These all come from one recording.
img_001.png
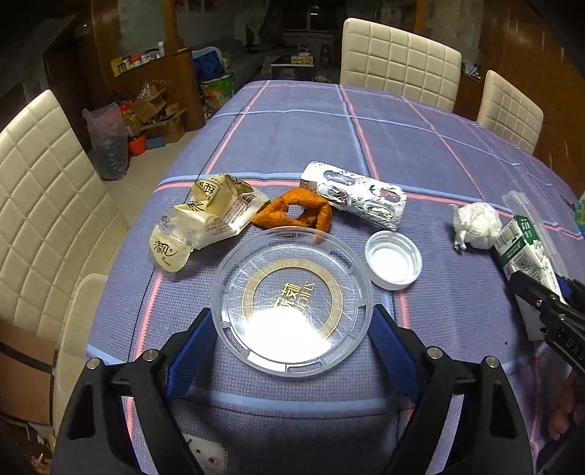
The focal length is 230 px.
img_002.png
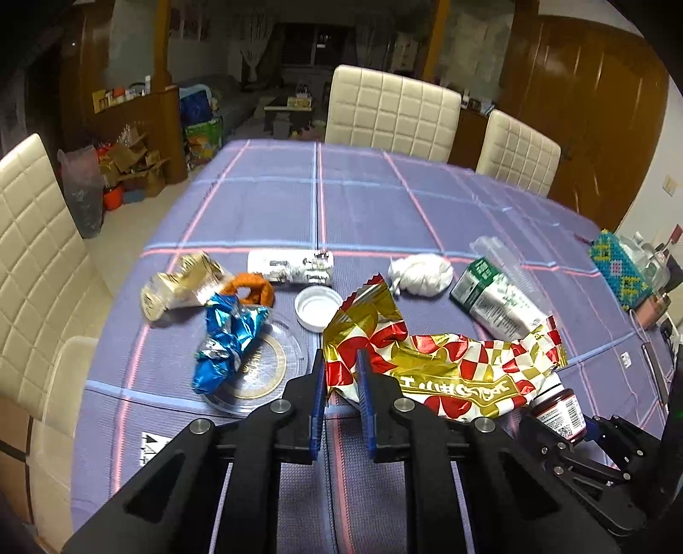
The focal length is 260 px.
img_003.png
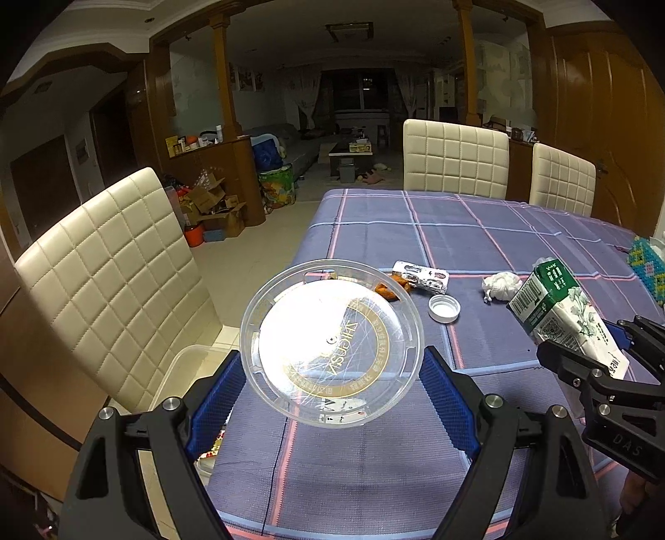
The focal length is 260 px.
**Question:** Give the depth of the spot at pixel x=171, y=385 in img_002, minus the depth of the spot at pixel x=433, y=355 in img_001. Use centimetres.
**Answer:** 8.8

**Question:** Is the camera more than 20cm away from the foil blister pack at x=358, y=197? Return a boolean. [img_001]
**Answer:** false

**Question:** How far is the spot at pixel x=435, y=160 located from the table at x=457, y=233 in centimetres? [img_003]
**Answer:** 43.6

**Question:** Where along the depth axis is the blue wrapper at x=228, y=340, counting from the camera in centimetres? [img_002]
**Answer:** 15.8

